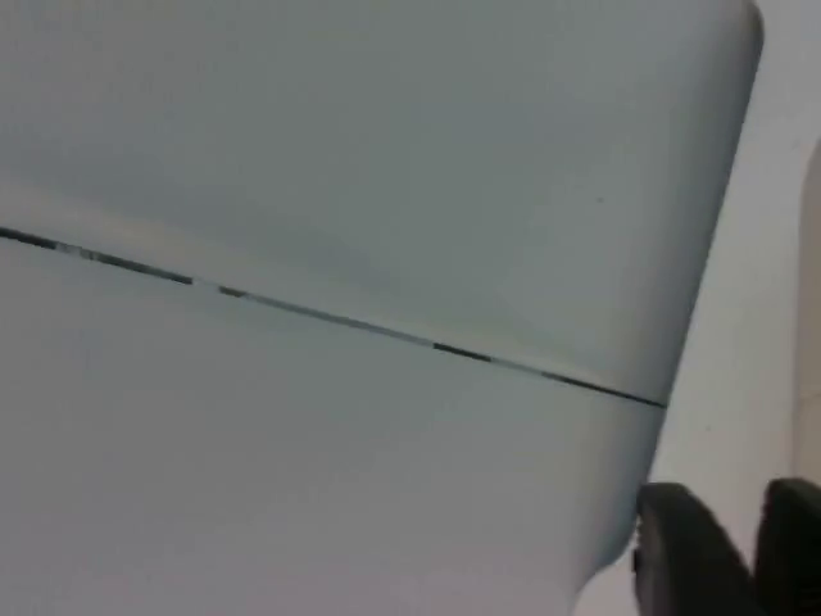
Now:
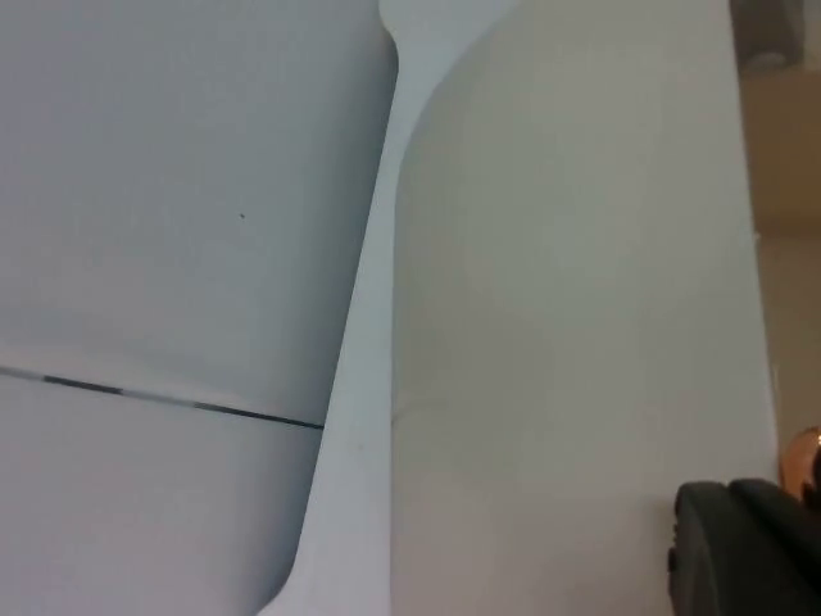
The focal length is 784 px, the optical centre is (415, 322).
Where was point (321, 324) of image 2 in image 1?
[670, 305]
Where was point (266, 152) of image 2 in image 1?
[622, 139]
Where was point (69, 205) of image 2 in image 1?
[462, 201]
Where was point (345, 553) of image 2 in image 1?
hidden
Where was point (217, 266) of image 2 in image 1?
[575, 250]
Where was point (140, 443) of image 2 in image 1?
[509, 409]
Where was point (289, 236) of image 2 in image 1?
[640, 220]
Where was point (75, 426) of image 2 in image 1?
[461, 391]
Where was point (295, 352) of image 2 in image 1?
[642, 332]
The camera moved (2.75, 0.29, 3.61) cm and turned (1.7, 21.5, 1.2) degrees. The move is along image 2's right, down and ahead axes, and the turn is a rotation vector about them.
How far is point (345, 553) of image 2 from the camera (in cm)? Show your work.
In image 1: hidden, so can't triangulate
Estimated depth ≈ 45.8 cm
